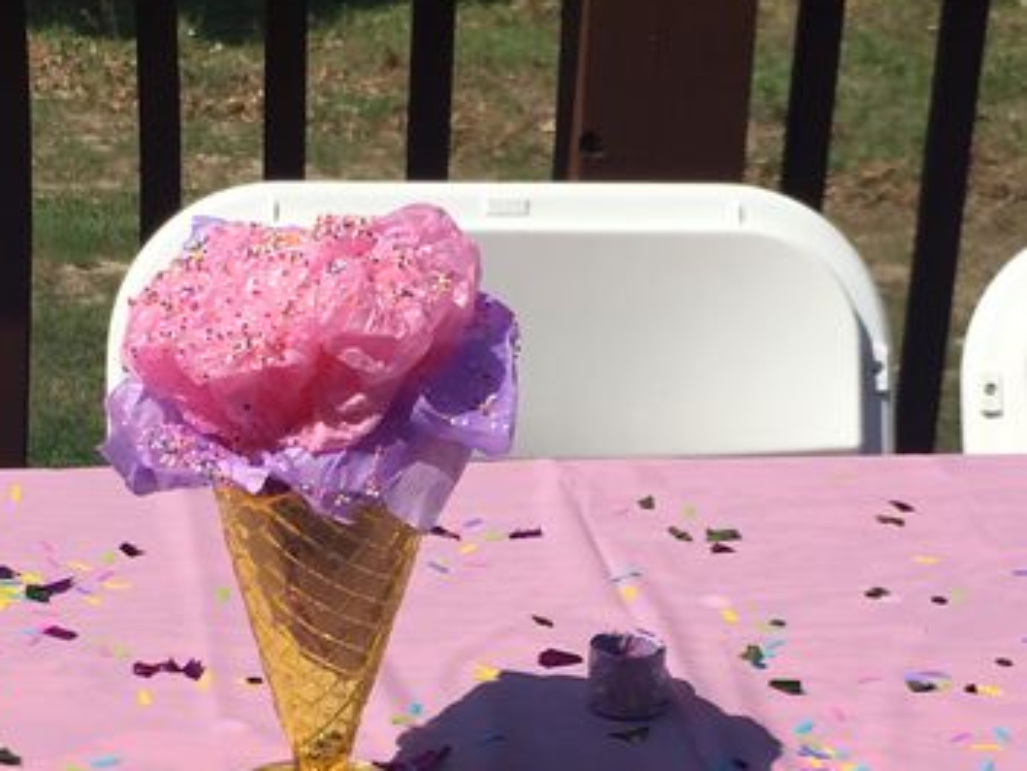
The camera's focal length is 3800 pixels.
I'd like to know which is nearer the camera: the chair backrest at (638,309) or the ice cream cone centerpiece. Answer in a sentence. Of the chair backrest at (638,309) and the ice cream cone centerpiece, the shallower in depth is the ice cream cone centerpiece.
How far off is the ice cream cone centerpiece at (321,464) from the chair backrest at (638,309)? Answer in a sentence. In the real scene, the chair backrest at (638,309) and the ice cream cone centerpiece at (321,464) are separated by 0.81 m, point to point.
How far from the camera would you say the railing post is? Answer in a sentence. The distance from the camera to the railing post is 2.64 m.
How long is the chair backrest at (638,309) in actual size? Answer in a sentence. The actual length of the chair backrest at (638,309) is close to 0.43 m.
